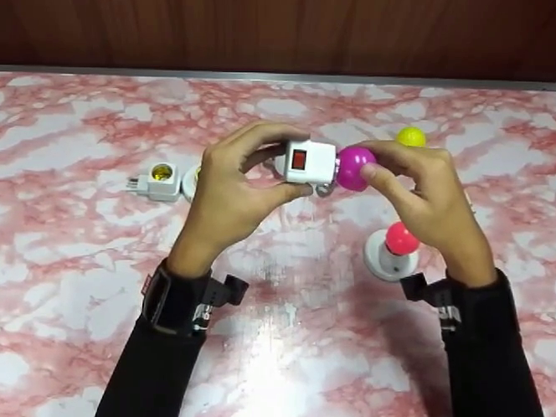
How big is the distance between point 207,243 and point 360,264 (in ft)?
0.96

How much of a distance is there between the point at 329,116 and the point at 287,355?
16.07 inches

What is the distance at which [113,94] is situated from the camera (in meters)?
0.74

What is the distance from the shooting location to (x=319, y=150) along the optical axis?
417 mm

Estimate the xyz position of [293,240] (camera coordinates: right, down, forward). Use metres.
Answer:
(0.021, 0.046, 0.631)

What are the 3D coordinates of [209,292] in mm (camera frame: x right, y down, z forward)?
(-66, 80, 418)

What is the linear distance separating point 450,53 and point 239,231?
2.074 ft

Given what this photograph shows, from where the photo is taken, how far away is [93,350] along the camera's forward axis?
53.0cm

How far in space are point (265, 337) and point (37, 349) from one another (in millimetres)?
275

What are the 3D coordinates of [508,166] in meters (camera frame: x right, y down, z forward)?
(0.380, -0.070, 0.739)

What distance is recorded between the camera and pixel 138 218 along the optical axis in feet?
2.05

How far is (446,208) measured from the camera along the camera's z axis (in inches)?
15.95

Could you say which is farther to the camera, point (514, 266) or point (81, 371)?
point (514, 266)

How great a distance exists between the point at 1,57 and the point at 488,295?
2.756 ft

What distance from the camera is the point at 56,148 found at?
2.197 feet

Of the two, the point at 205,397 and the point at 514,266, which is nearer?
the point at 205,397

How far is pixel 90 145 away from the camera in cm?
67.7

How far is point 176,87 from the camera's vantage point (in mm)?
758

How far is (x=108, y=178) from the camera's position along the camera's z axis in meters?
0.65

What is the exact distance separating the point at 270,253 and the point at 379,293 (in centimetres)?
15.7
